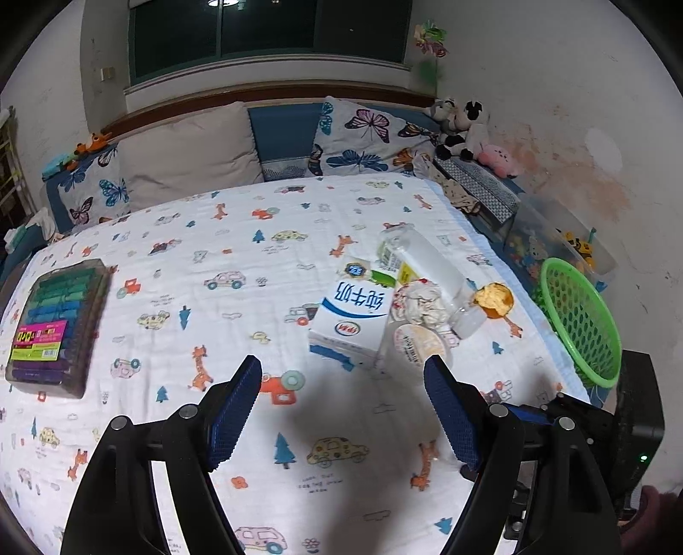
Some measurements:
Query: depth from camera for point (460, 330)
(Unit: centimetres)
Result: Approx. 26.2 centimeters.
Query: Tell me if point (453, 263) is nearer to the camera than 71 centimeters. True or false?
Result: True.
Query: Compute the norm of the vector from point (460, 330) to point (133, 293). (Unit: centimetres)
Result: Approx. 41.9 centimeters.
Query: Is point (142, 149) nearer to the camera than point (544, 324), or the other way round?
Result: Point (544, 324).
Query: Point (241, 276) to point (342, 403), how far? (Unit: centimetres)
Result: Approx. 19.6 centimeters.
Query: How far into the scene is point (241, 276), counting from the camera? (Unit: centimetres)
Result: Approx. 31.4 centimeters.
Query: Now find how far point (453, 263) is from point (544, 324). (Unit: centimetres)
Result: Approx. 17.0 centimeters.
